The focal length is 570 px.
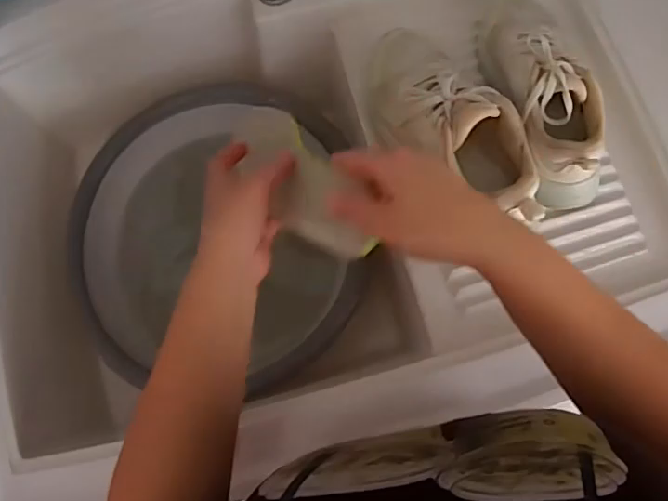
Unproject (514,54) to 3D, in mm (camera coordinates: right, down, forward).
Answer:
(172, -194, 518)

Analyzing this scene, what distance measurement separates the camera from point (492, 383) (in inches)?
19.55

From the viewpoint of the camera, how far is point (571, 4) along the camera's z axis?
58.0cm

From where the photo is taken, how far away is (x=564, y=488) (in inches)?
8.24

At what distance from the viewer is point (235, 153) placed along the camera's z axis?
1.725 ft

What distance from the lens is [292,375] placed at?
63.2 cm

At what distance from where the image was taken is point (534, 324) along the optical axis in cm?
33.5

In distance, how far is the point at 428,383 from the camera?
51.7 centimetres

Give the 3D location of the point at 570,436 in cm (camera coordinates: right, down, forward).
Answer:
(10.5, 8.7, 23.5)

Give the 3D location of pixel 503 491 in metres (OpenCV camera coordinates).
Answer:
(0.067, 0.102, 0.216)

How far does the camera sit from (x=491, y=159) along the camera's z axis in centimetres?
53.1

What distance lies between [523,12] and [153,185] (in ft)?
1.672

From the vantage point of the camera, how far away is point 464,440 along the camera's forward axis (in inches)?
9.82
